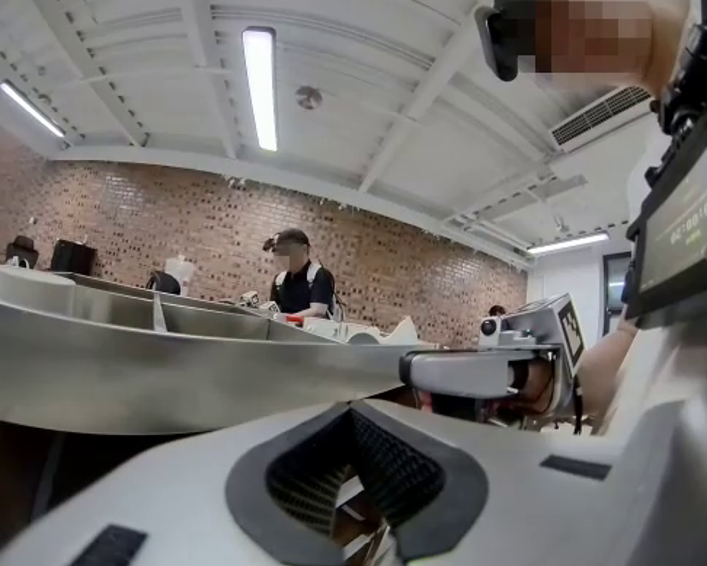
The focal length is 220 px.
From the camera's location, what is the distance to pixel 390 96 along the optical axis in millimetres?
1492

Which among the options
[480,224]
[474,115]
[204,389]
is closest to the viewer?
[204,389]

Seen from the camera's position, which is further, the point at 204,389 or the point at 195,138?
the point at 195,138

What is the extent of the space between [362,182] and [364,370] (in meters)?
2.60

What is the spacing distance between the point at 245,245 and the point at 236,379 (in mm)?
2400

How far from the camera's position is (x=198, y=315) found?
30.7 cm

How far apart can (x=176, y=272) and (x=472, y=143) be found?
3.04 m

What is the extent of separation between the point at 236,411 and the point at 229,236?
8.130 feet

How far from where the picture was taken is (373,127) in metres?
1.85

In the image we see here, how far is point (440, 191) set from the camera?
256.2cm

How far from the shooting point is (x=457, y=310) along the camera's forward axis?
9.602 feet

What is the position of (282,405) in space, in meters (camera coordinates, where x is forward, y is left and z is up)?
(0.186, 0.067, -0.118)

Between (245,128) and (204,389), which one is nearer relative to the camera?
(204,389)

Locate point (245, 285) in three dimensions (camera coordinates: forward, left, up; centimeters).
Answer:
(218.6, 116.0, -2.4)

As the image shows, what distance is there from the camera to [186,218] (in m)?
2.05

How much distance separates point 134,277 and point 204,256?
0.88m

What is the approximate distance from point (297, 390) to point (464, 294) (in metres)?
3.25

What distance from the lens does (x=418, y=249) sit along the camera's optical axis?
2849 mm

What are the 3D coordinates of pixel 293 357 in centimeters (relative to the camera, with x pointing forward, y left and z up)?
(19.5, 5.7, -7.0)

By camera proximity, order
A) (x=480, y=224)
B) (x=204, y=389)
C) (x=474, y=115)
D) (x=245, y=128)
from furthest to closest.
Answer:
(x=480, y=224)
(x=245, y=128)
(x=474, y=115)
(x=204, y=389)

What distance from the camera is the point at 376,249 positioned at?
105.52 inches

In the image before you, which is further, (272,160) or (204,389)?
(272,160)

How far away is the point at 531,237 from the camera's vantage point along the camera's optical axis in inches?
115.80
